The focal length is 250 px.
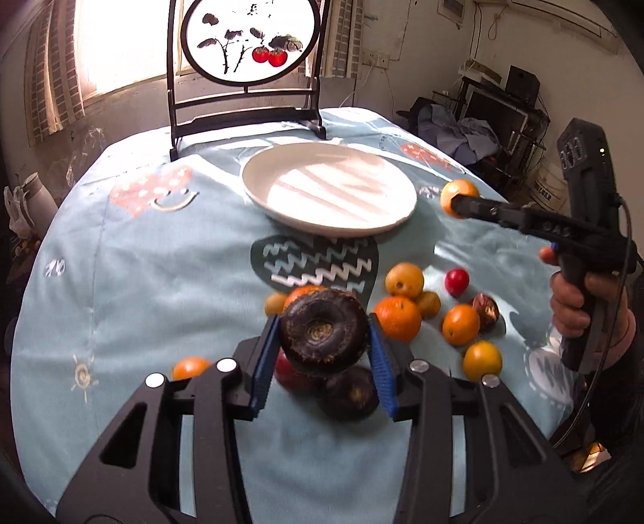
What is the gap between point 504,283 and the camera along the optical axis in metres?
0.266

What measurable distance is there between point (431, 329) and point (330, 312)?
15.7cm

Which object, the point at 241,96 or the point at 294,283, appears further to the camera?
the point at 241,96

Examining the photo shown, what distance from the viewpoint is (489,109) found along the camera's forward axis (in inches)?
42.67

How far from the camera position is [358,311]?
0.360 feet

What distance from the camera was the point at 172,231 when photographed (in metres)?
0.268

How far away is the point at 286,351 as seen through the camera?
104mm

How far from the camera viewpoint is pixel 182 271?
0.231m

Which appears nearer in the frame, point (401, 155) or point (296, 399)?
point (296, 399)

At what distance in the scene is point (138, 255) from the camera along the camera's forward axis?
0.232 meters

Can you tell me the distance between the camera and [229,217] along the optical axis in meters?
0.300

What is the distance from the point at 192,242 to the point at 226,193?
10.9 centimetres

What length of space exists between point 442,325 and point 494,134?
1420 millimetres

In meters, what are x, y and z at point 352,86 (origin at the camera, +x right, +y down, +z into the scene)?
(0.162, -0.894, 1.085)

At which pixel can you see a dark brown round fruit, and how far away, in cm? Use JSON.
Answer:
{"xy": [324, 331], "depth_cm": 10.5}

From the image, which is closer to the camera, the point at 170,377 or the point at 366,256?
the point at 170,377

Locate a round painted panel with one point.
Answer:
(248, 40)

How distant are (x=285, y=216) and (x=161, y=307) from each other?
15.9 centimetres

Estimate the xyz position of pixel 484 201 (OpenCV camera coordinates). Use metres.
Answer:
(0.126, -0.043, 0.160)
